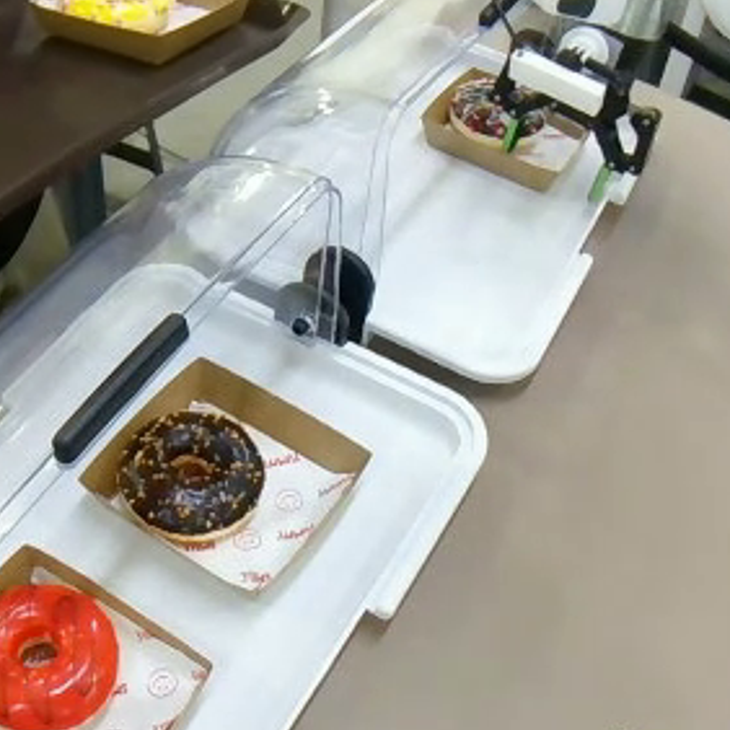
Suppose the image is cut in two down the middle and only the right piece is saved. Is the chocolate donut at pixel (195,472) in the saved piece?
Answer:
no
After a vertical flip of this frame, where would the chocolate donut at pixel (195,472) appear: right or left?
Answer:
left
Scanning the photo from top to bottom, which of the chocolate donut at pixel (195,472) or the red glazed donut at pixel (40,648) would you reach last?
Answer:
the red glazed donut
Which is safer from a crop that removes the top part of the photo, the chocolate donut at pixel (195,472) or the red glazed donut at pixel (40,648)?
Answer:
the red glazed donut
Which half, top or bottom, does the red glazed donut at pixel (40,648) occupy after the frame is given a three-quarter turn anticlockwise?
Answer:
top
